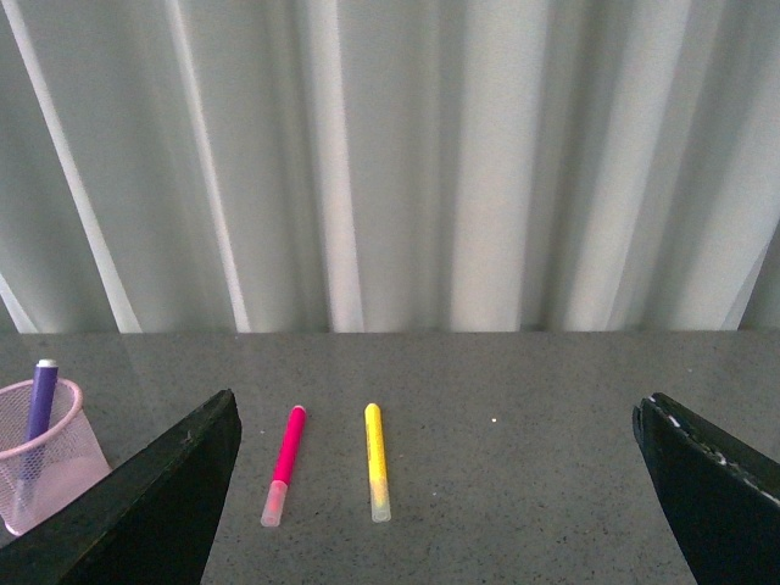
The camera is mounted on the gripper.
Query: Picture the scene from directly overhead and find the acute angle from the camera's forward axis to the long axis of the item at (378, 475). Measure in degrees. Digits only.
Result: 4
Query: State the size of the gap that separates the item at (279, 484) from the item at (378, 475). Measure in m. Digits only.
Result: 0.06
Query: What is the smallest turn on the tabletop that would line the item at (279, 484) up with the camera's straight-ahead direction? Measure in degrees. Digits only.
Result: 2
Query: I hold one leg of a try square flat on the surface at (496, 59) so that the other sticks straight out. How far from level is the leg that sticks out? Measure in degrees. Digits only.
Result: 4
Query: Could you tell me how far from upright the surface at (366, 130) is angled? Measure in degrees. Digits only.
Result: 4
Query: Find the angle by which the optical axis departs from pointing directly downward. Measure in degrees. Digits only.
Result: 62
